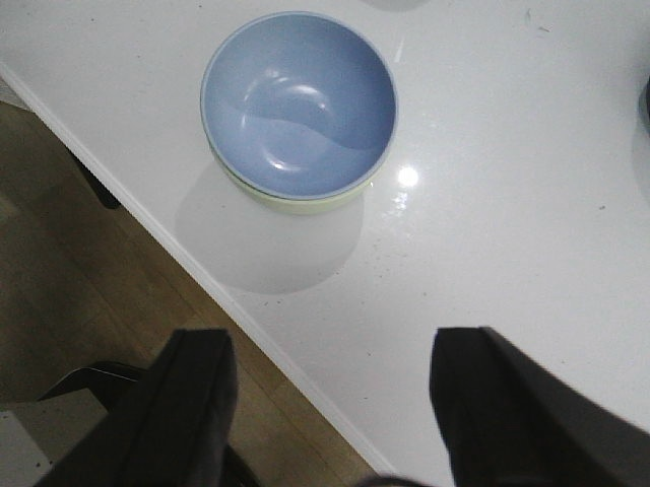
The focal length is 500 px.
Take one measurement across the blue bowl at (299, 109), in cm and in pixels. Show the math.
Actual span ~ 13.2 cm
Edge pixels: (201, 106), (395, 106)
Apparent span = 395 - 201 = 194 px
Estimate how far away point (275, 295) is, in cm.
36.0
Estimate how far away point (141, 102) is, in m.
0.421
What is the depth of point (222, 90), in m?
0.353
